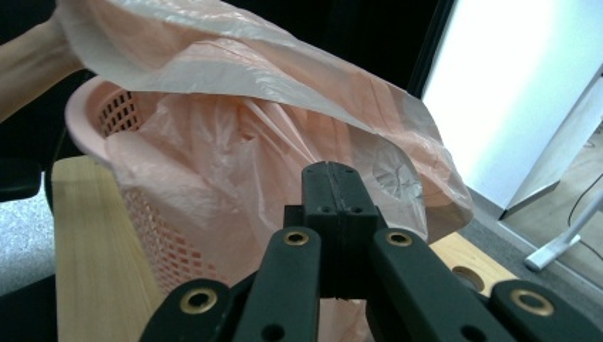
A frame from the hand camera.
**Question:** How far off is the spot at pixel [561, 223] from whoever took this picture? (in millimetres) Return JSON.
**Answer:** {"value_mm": 1790}

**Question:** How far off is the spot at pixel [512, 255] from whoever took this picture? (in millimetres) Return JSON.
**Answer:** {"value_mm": 1496}

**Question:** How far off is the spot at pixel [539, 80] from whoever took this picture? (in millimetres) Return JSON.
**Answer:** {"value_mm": 1444}

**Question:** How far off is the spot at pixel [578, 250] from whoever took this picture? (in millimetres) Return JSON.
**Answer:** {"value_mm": 1615}

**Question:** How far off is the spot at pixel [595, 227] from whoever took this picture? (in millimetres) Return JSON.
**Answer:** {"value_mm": 1817}

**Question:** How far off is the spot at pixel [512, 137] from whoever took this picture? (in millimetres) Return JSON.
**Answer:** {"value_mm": 1584}

